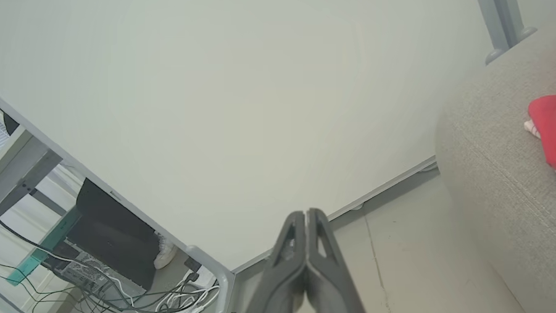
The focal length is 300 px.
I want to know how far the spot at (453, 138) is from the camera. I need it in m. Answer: I'd say 0.387 m.
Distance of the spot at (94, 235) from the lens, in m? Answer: 1.515 m from the camera.
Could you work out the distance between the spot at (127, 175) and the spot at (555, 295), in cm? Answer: roughly 88.1 cm
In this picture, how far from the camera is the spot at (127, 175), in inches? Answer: Its depth is about 32.7 in.
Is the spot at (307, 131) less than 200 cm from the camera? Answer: Yes.
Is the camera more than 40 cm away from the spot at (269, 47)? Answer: Yes.
